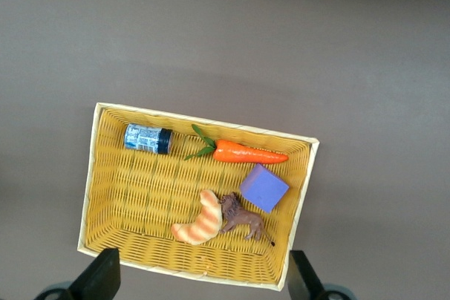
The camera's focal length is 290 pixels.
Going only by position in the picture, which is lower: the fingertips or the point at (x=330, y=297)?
The point at (x=330, y=297)
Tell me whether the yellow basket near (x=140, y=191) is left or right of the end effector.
Left
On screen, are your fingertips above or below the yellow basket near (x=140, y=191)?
Below
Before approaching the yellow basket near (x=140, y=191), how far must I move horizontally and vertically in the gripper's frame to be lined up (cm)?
15.5 centimetres left / 6.7 centimetres down
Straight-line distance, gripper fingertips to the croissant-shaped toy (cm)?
39.4 centimetres
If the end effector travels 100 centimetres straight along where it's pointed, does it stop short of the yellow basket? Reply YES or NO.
NO
